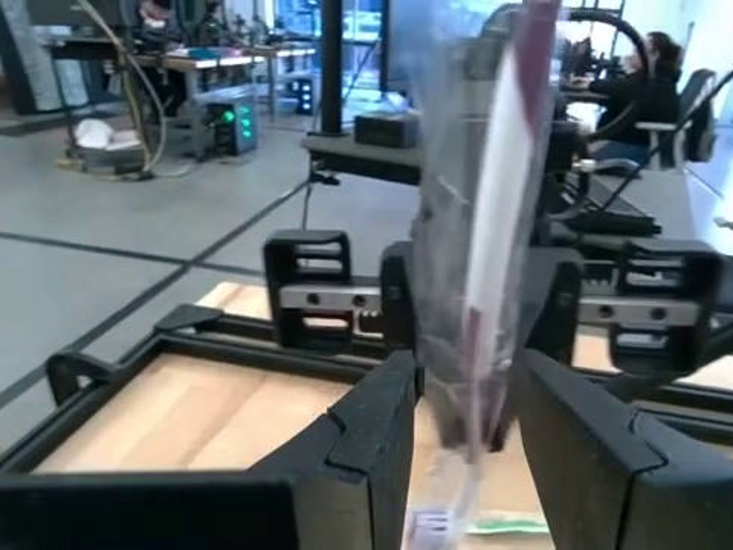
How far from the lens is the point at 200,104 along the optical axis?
4511 millimetres

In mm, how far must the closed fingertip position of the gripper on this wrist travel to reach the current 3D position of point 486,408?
31

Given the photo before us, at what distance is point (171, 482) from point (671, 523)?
49 millimetres

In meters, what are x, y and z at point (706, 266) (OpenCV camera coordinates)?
(0.134, -0.003, 0.182)

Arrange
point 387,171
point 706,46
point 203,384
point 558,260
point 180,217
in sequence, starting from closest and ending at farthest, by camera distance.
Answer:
point 558,260 < point 203,384 < point 387,171 < point 180,217 < point 706,46

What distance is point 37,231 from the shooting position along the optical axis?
3077 millimetres

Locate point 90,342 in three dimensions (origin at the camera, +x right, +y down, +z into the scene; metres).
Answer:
(-1.103, 0.275, 2.101)

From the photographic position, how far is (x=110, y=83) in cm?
461.8

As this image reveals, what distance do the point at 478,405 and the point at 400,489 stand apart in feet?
0.175

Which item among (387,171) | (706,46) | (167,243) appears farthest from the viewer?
(706,46)

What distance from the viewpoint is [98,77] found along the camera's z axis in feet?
15.110

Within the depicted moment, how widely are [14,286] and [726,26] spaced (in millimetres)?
5014

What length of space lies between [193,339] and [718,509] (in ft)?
1.987

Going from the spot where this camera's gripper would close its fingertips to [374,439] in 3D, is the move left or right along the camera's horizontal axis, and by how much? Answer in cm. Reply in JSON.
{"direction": "left", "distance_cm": 2.0}

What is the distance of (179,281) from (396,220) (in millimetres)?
1428

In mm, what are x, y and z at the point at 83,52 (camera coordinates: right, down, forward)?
(-2164, -1711, 4029)

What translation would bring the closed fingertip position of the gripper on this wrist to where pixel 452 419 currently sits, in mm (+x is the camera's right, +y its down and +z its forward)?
(2, 19, 26)

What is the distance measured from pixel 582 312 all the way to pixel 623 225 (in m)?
0.704

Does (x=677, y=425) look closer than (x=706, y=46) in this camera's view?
Yes

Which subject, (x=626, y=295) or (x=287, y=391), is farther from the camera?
(x=287, y=391)

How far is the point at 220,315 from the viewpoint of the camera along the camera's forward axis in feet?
2.092

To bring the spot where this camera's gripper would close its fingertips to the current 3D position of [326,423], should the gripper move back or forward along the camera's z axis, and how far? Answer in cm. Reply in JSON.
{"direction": "back", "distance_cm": 3.6}

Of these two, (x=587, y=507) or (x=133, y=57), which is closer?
(x=587, y=507)

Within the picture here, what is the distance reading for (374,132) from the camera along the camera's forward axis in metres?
0.986

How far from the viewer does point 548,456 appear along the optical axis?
83mm

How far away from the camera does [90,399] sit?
505 millimetres

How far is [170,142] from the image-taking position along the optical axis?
4492 millimetres
